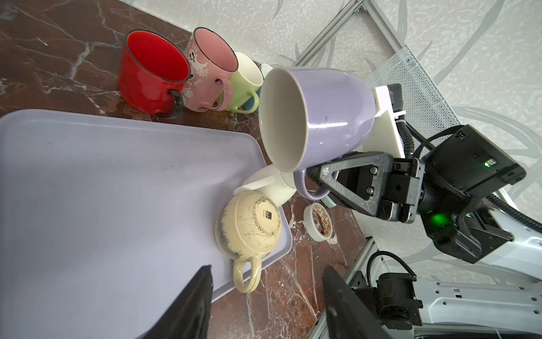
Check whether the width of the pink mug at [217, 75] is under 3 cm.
No.
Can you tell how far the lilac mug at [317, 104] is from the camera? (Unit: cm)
About 14.5 cm.
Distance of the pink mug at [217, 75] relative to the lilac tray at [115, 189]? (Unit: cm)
About 22.2 cm, straight-line.
